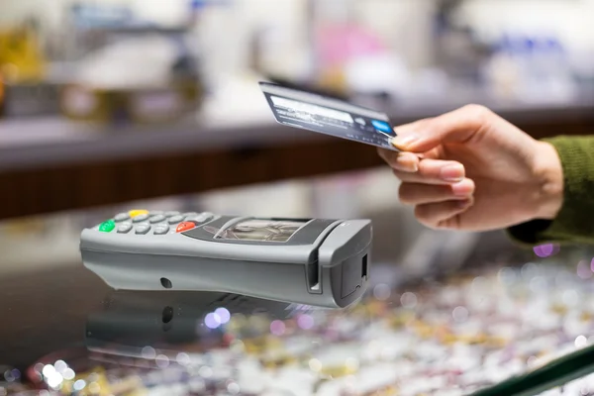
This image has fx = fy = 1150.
How far are the card reader keypad located at (153, 222) and the gray plastic casing located at (239, 265) from each other, in metres?
0.079 meters
How far are pixel (321, 270) and the terminal display screen located at (259, 230) from each other, in metres?
0.062 meters
How far are pixel (572, 168) and the credit card located at (329, 116) from each other, in metres?
0.262 meters
